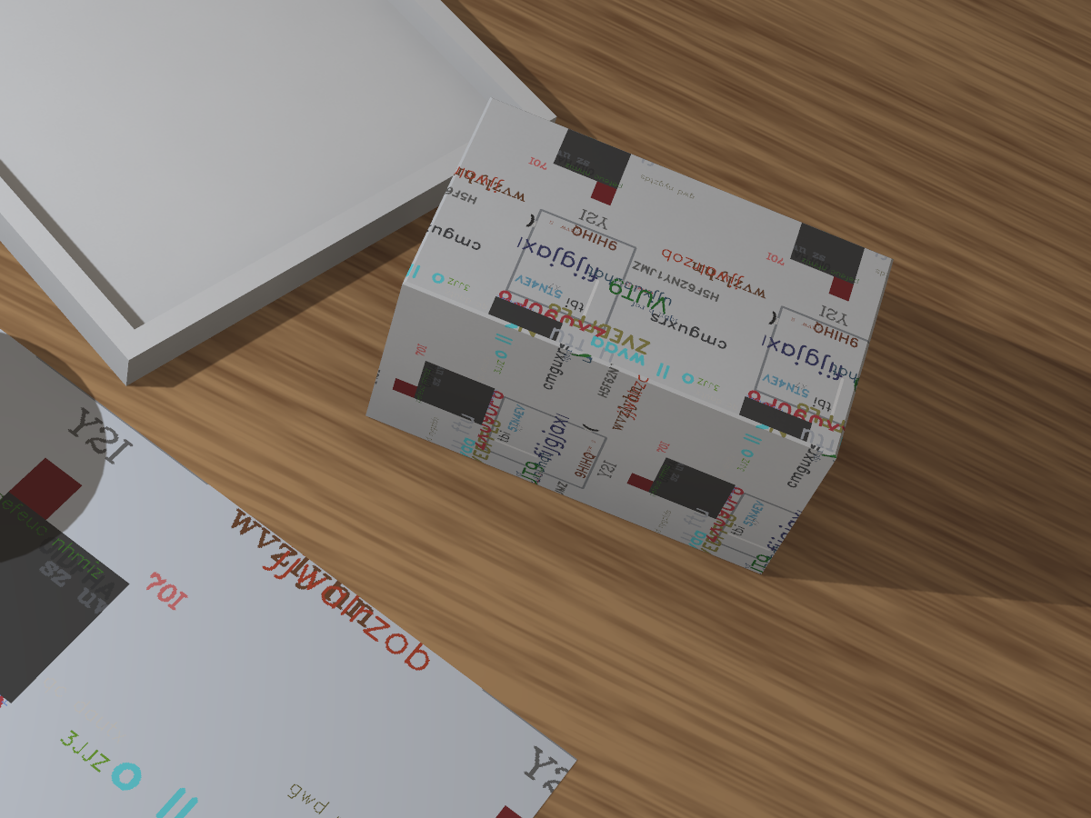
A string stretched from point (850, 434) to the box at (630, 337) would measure 115 mm.
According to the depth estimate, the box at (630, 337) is 569 mm from the camera.
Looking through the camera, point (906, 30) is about 758 mm away.
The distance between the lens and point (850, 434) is 654 mm.
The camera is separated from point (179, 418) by 604 mm.
